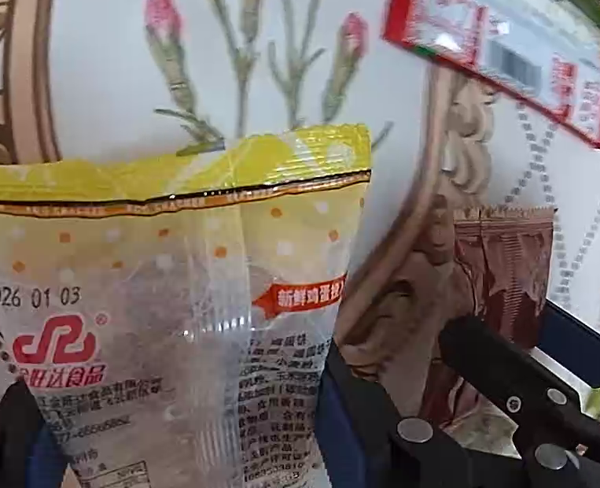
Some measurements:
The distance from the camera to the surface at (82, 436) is 8.9 centimeters.
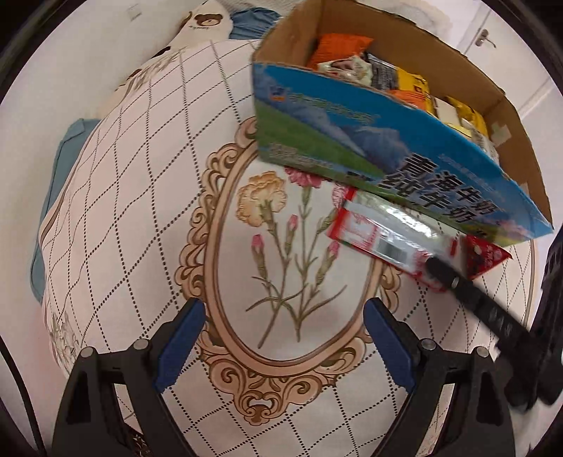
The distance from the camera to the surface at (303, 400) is 17.2 centimeters.
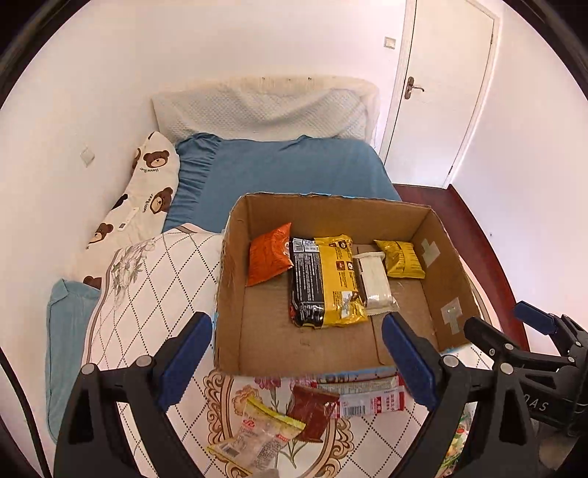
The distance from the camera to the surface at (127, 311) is 32.4 centimeters.
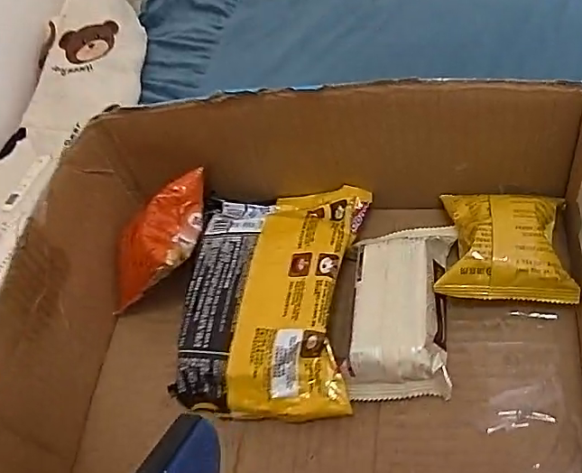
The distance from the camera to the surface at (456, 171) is 35.8 centimeters.
